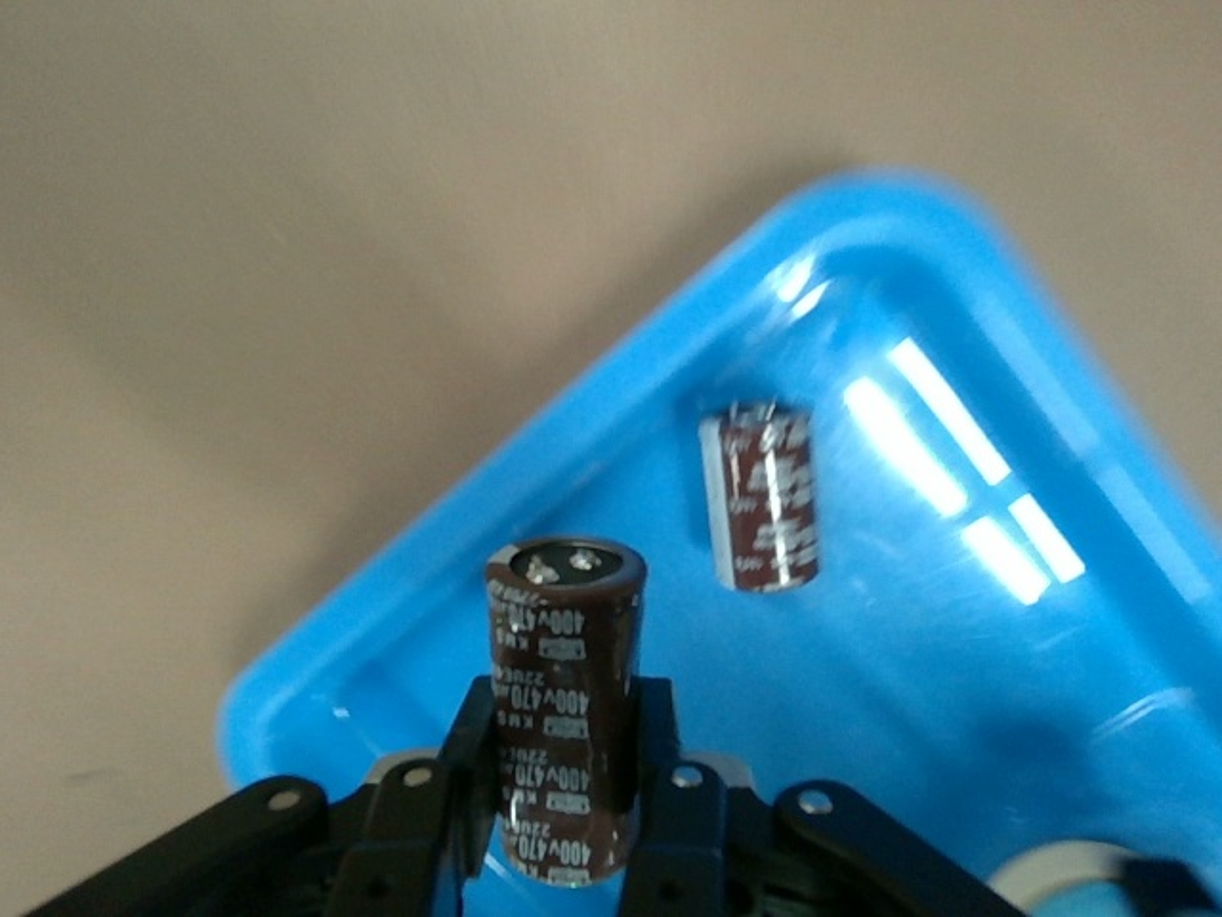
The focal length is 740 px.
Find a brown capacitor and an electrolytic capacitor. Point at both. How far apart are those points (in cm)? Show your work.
Brown capacitor: pixel (562, 593), depth ≈ 12.6 cm
Electrolytic capacitor: pixel (753, 444), depth ≈ 18.3 cm
Gap across the image ≈ 5.1 cm
Depth gap = 18.3 - 12.6 = 5.7 cm
Distance = sqrt(gap across the image^2 + depth gap^2) = sqrt(5.1^2 + 5.7^2) = 7.6 cm
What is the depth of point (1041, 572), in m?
0.217
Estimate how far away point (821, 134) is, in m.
0.194
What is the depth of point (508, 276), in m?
0.210
